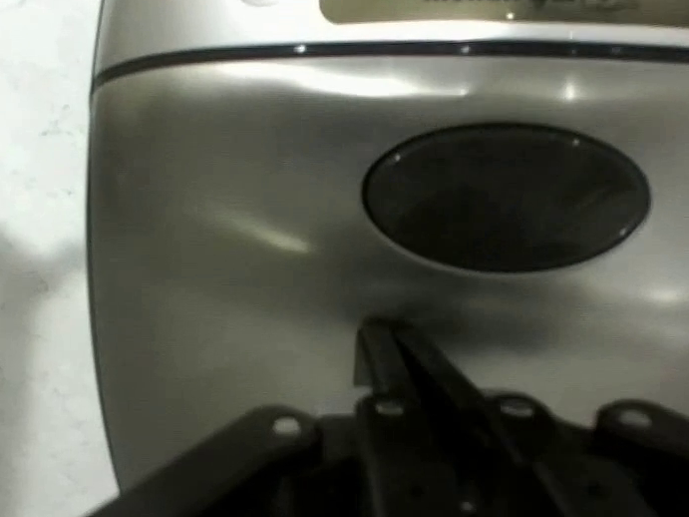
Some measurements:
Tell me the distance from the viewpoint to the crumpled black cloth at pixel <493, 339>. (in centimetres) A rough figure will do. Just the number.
not in this picture
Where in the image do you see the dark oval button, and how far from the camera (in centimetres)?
<508, 198>, 17 centimeters
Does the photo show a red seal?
no
